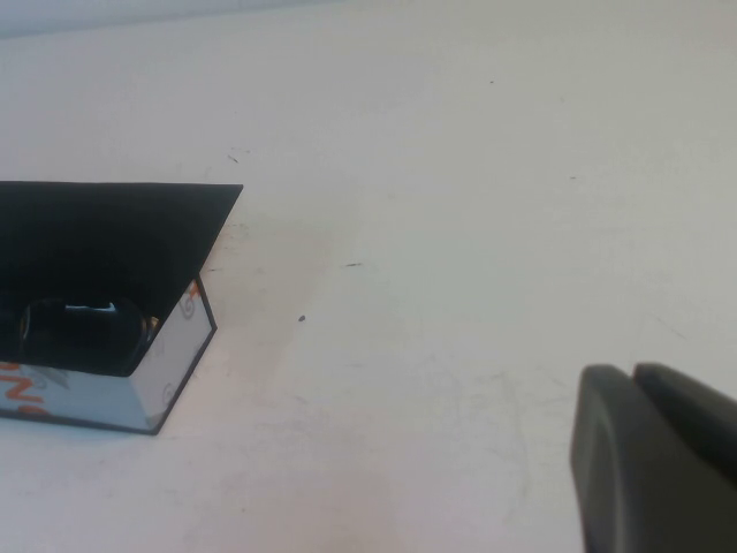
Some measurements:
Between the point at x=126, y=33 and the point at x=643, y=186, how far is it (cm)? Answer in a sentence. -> Going straight from the point at x=643, y=186 to the point at x=126, y=33 covers 52.6 cm.
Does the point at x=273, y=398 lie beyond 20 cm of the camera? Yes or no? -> yes
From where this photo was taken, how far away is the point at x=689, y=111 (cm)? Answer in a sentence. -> Along the camera's viewing axis, the point at x=689, y=111 is 46.2 cm out.
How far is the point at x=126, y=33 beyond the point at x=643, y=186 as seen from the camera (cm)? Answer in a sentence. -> The range offset of the point at x=126, y=33 beyond the point at x=643, y=186 is 29.2 cm.
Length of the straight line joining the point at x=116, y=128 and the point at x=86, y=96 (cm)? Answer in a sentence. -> The distance from the point at x=116, y=128 to the point at x=86, y=96 is 7.8 cm.
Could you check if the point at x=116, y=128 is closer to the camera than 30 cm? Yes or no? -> no
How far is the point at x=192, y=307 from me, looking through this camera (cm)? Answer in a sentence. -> Judging by eye, the point at x=192, y=307 is 32.7 cm from the camera.
